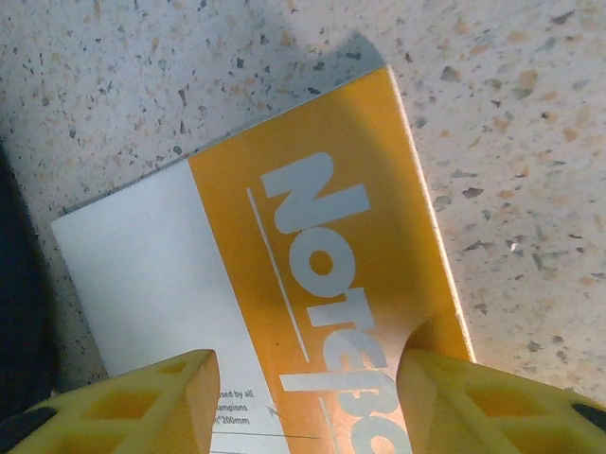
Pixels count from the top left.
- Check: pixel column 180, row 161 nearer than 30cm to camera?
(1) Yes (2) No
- 1
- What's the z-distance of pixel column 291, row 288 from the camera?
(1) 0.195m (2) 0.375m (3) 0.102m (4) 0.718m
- 3
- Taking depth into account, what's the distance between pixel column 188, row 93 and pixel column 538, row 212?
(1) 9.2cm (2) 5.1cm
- 1
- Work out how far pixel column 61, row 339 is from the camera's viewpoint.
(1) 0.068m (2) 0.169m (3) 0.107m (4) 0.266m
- 2
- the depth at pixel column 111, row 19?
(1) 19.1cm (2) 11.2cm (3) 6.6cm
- 2
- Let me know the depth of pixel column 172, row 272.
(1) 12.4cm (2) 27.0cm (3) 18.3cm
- 1
